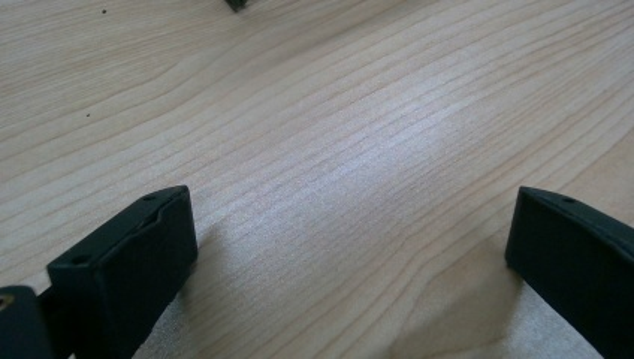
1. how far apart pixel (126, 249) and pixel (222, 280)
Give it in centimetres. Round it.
4 cm
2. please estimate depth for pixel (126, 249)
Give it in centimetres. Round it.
6 cm
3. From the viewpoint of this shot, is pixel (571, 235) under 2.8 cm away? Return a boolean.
false
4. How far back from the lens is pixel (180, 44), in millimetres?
137 mm
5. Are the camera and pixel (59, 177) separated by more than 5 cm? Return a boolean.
true
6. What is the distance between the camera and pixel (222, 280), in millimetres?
94 mm
